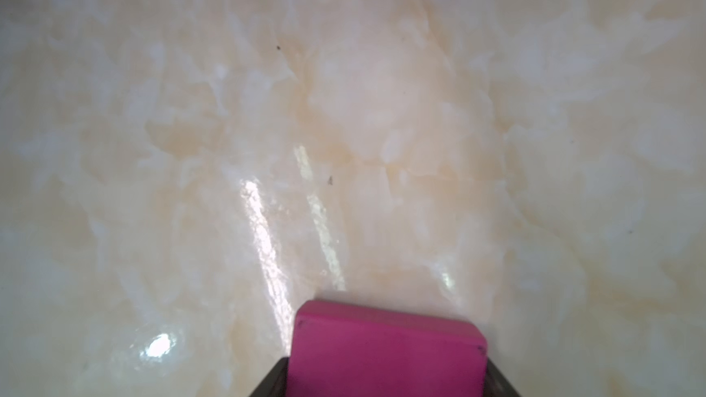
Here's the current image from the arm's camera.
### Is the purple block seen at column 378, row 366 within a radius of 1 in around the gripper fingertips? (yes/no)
Yes

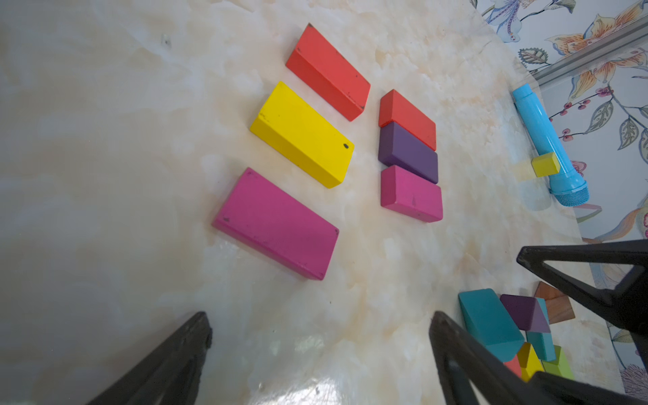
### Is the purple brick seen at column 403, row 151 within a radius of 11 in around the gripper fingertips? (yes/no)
Yes

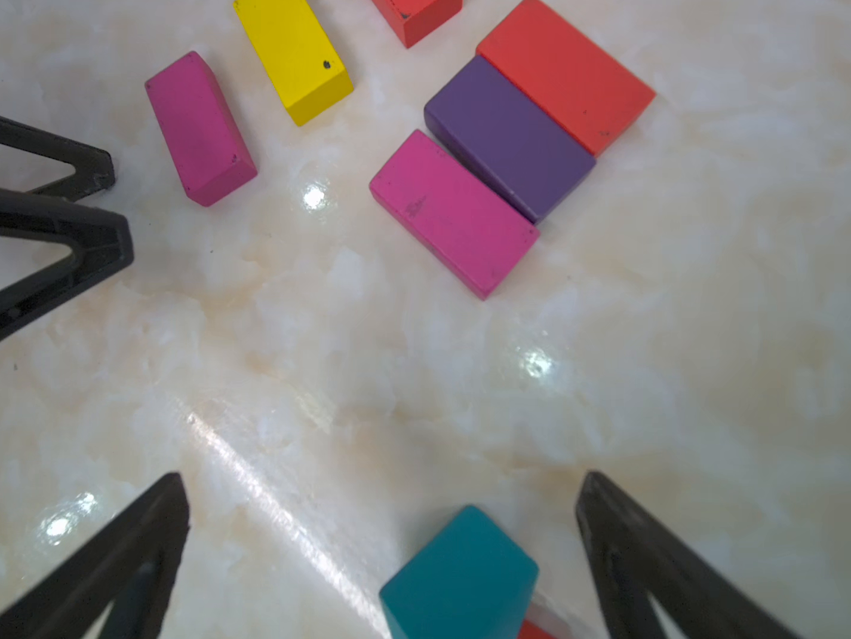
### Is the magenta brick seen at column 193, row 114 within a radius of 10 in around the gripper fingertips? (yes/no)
Yes

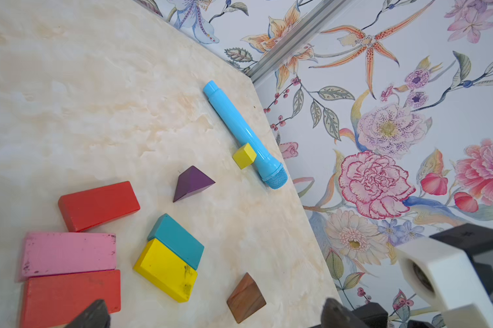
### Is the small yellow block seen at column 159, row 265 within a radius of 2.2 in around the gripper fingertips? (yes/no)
No

